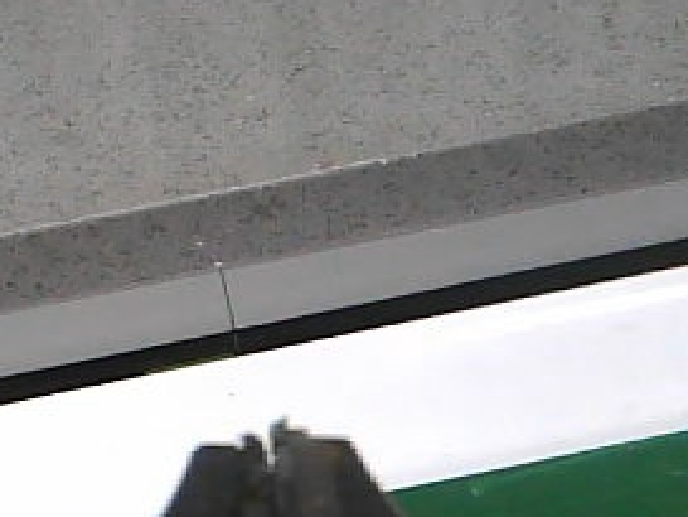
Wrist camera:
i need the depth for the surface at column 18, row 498 It's roughly 539 millimetres from the lens.
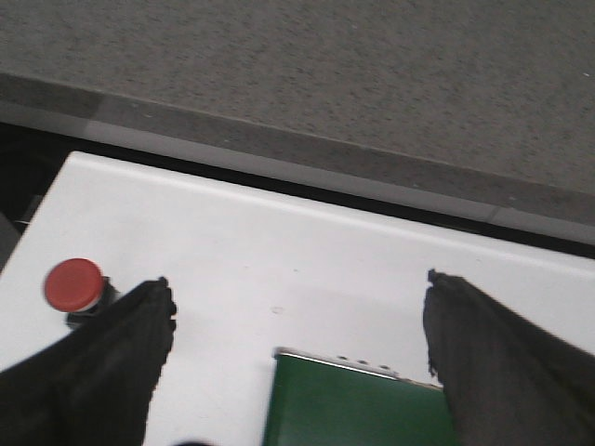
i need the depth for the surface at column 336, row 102 It's roughly 397 millimetres from the lens.
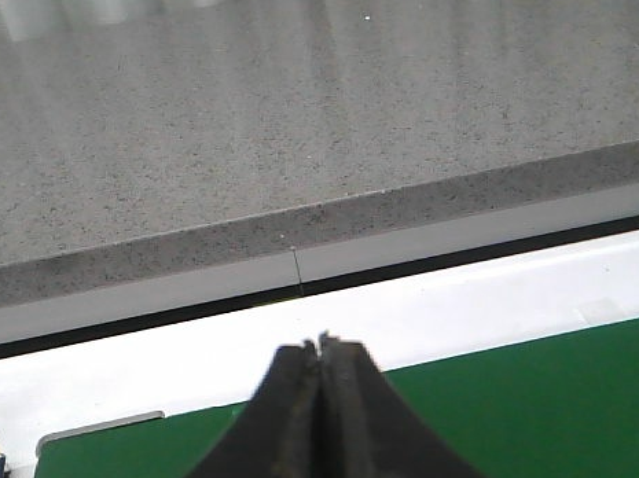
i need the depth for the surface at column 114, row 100 It's roughly 789 millimetres from the lens.
